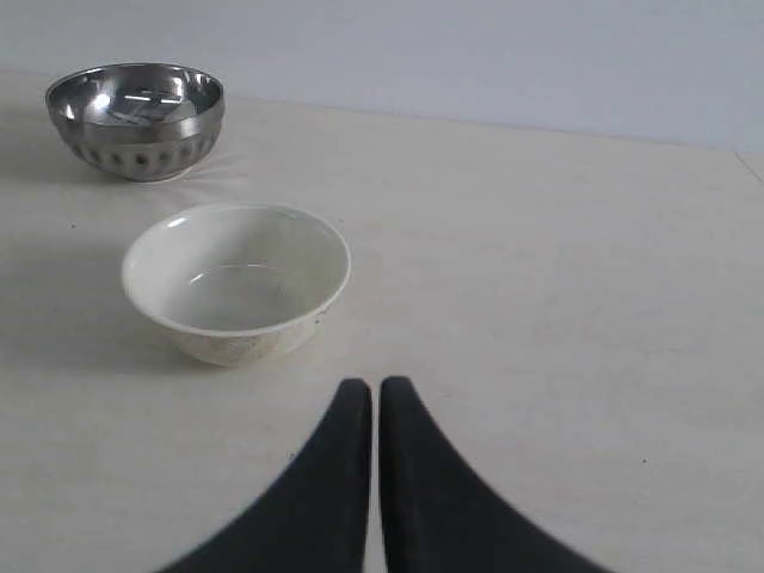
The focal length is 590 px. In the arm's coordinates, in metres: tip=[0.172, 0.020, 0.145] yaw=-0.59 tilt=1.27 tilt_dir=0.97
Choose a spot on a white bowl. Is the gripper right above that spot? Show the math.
White bowl: at (236, 281)
Going straight down, the gripper lands: below the picture
Error right in the picture: about -0.083 m
Error up in the picture: about 0.232 m
Picture right, in the arm's axes = (cos(yaw), sin(yaw)) = (cos(-0.59), sin(-0.59)) = (0.831, -0.556)
Picture up, in the arm's axes = (-sin(yaw), cos(yaw)) = (0.556, 0.831)
Move = error right * picture right + error up * picture up = -0.083 * (0.831, -0.556) + 0.232 * (0.556, 0.831) = (0.060, 0.239) m
Target = tip + move = (0.172, 0.020) + (0.060, 0.239) = (0.232, 0.259) m
Distance to move = sqrt(0.060^2 + 0.239^2) = 0.246 m
Lined up (within 0.02 m)? 0.246 >= 0.02, so no
